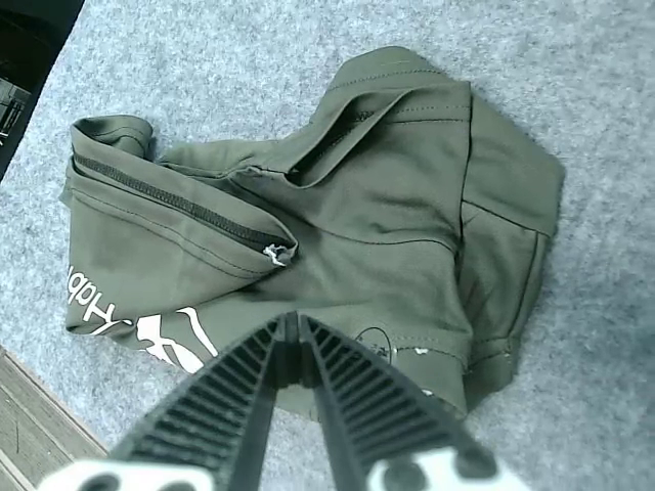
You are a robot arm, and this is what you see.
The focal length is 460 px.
Checking the point at x=22, y=176 against the point at x=232, y=259, the one with less depth is the point at x=232, y=259.
Out of the point at x=16, y=286 and the point at x=487, y=142, the one further from the camera is the point at x=16, y=286.
Relative to the camera, the point at x=92, y=73 is deeper than the point at x=262, y=172 by 9 centimeters.
From the look of it, the point at x=605, y=307 is 20 centimeters from the camera.
Between the point at x=487, y=142 and the point at x=16, y=286, the distance is 33 centimeters.
